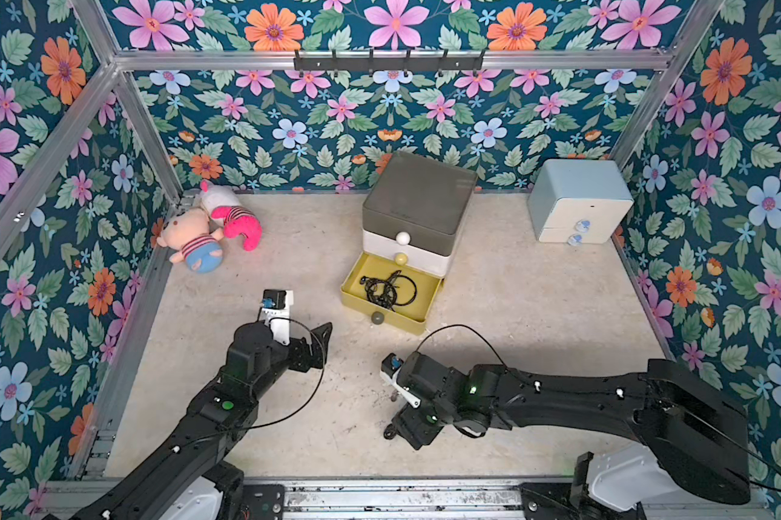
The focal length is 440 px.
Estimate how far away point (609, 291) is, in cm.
103.1
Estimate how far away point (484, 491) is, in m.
0.777
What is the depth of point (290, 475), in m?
0.797
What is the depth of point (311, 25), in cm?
90.4
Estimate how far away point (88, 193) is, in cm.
91.0
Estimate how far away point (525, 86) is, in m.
1.020
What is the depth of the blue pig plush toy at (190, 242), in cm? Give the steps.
True span ≈ 12.5 cm
Opposite edges: (169, 260), (211, 225)
Apparent span = sqrt((211 - 169)^2 + (260 - 225)^2) = 55 px
Depth = focal length * true span / apparent span = 440 * 12.5 / 55 = 100.0 cm
